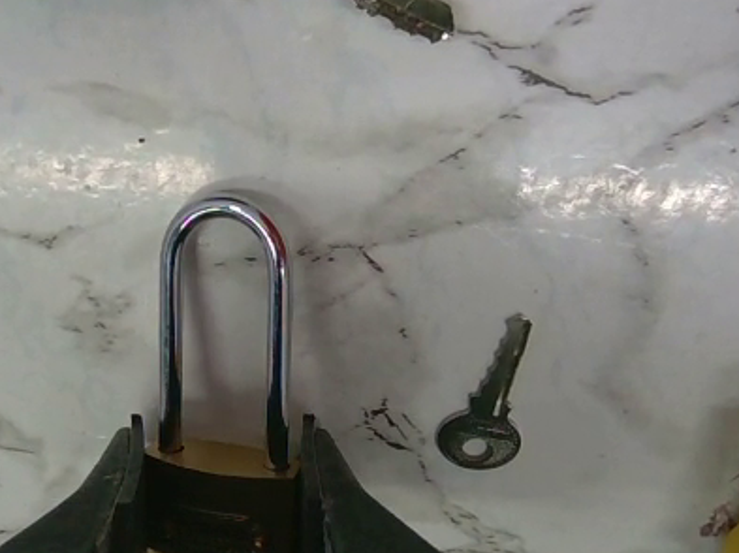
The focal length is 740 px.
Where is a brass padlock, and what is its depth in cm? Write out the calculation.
Location: (224, 503)
Edge pixels: (160, 397), (286, 397)
Apparent size = 286 - 160 = 126 px
True size ≈ 2.4 cm
Distance from the camera = focal length * true size / apparent size = 740 * 2.4 / 126 = 14.1 cm
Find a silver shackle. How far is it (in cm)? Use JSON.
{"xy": [224, 205], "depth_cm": 12.5}
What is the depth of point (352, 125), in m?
0.118
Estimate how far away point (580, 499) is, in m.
0.148
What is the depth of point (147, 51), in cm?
11.7
